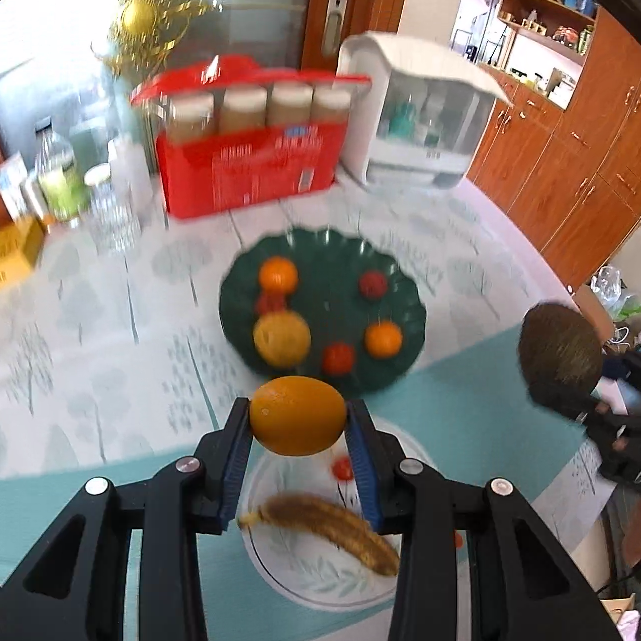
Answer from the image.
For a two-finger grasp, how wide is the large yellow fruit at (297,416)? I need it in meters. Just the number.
0.036

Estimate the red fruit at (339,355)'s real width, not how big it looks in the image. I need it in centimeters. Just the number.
3.4

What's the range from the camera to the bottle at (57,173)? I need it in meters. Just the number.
0.329

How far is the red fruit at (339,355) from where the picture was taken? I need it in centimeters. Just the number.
30.5

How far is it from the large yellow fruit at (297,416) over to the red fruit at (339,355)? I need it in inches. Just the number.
8.0

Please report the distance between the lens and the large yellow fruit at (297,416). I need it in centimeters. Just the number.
10.6

